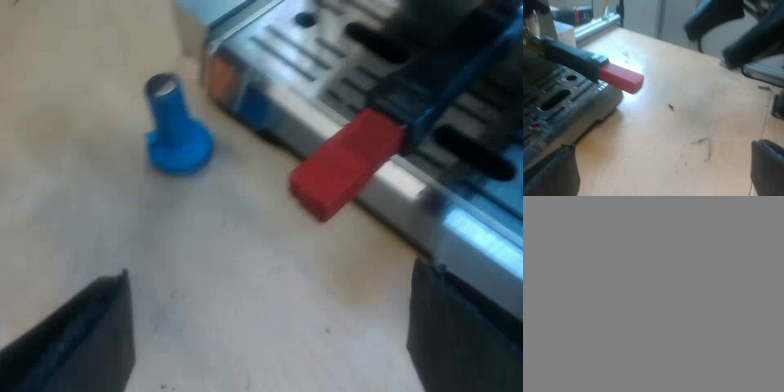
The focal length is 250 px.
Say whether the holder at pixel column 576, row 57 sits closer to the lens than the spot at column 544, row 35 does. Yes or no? yes
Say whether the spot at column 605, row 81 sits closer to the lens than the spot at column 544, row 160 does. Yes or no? no
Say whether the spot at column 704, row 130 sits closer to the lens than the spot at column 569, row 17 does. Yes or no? yes
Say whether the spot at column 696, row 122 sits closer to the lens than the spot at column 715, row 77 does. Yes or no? yes
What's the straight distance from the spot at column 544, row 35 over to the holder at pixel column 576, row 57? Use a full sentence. In the real scene, the spot at column 544, row 35 and the holder at pixel column 576, row 57 are separated by 16.6 cm, point to point.
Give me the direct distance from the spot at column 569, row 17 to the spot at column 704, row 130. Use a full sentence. The 3D distance between the spot at column 569, row 17 and the spot at column 704, row 130 comes to 50.1 cm.
